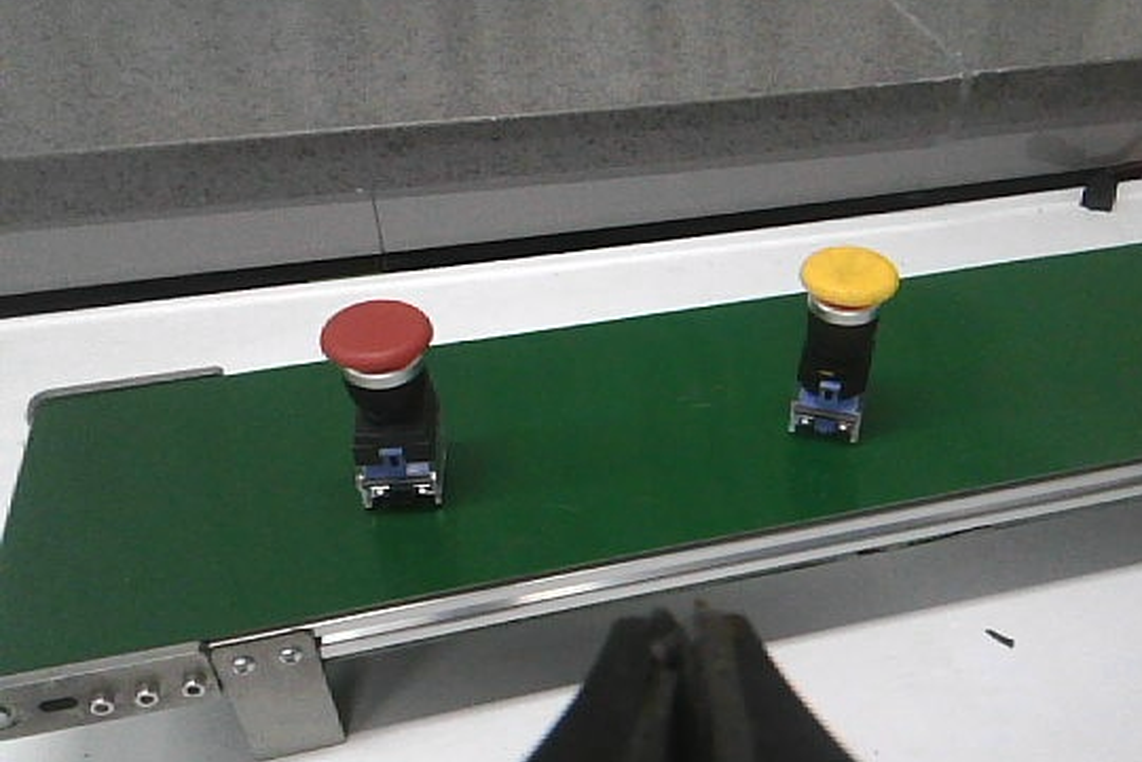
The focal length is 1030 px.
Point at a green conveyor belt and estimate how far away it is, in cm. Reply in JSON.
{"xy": [185, 513], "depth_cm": 39.6}
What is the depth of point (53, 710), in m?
0.344
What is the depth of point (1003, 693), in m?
0.426
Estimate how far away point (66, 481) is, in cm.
40.7
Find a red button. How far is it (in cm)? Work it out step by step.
Position in the image: (377, 335)
Opposite edges: (322, 337), (430, 337)
Span in the image = 430 - 322 = 108 px
Actual span ≈ 3.6 cm
Distance from the camera = focal length · actual span / span in the image = 1030 · 3.6 / 108 = 34.3 cm
